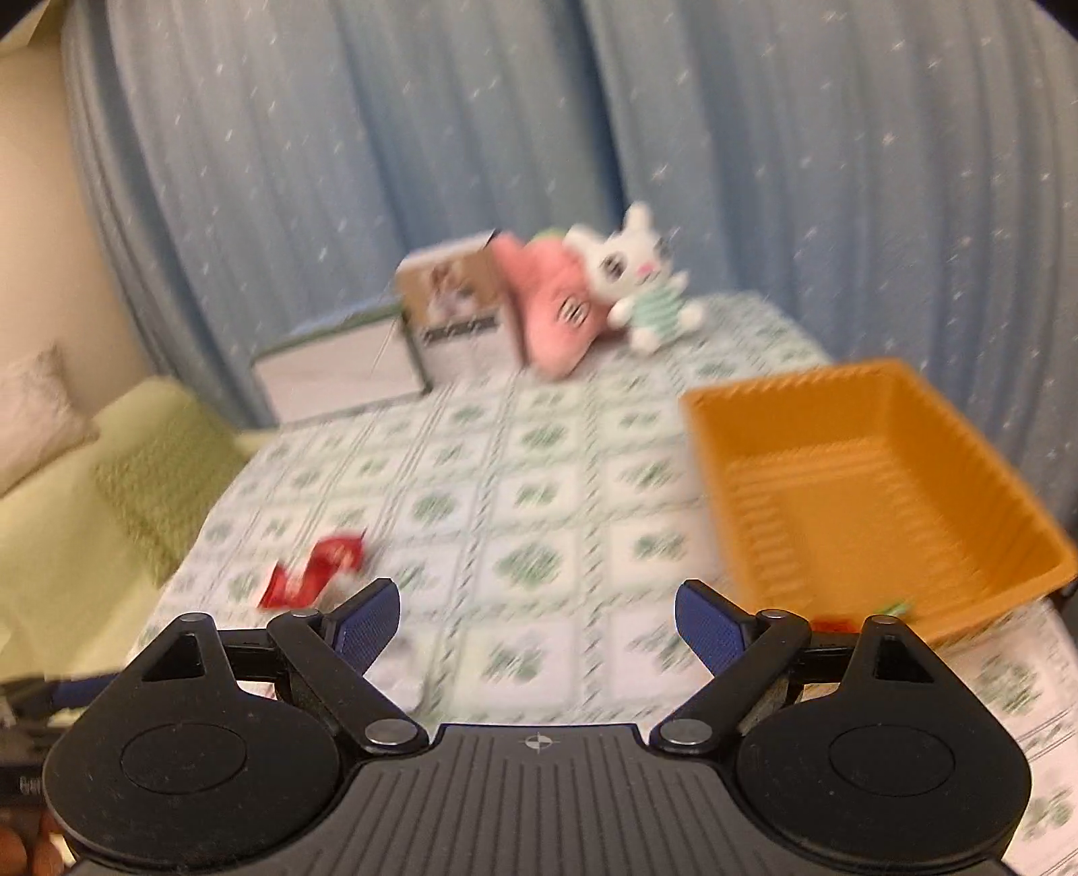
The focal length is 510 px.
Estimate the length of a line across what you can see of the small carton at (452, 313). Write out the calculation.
Real span ≈ 14.5 cm
Edges: (409, 325), (511, 297)
Span in pixels = sqrt((511 - 409)^2 + (325 - 297)^2) = 106 px
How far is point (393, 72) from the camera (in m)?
0.69
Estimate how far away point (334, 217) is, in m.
0.91
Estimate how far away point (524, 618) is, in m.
0.34
